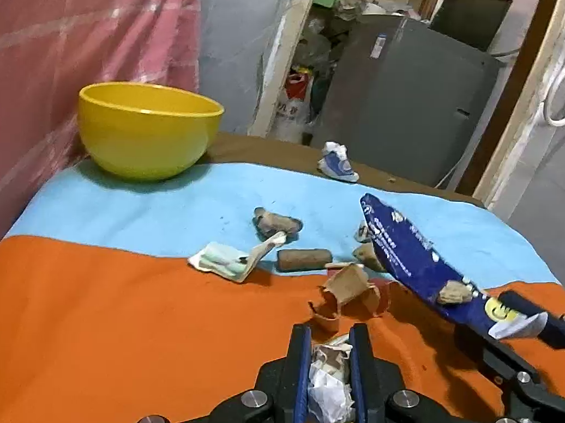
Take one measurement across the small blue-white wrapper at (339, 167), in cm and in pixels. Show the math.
Real size ≈ 3.6 cm
Opposite edges: (335, 180), (346, 147)
Apparent size = √((346 − 335)² + (180 − 147)²) = 35 px
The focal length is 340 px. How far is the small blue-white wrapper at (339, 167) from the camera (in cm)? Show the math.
Depth = focal length × real size ÷ apparent size = 340 × 3.6 ÷ 35 = 35.0 cm
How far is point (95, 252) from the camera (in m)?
0.166
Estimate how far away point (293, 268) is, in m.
0.222
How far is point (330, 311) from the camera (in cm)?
18.4
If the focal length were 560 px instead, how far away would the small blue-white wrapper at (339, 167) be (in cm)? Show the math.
Depth = focal length × real size ÷ apparent size = 560 × 3.6 ÷ 35 = 57.6 cm
